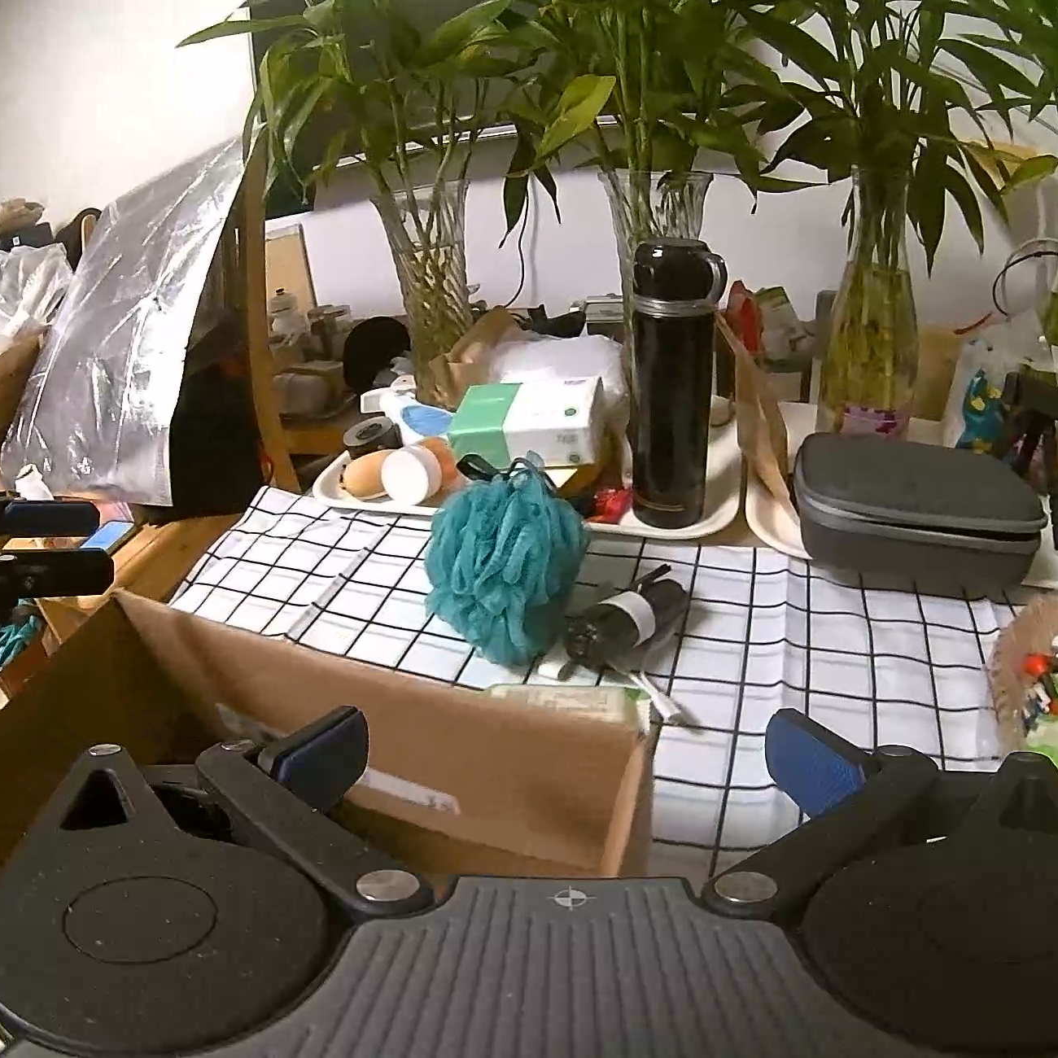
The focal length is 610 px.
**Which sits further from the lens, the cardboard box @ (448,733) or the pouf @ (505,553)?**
The pouf.

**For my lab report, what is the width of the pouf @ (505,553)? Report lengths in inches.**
4.0 in.

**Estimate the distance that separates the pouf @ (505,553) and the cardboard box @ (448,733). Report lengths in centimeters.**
18.8 cm.

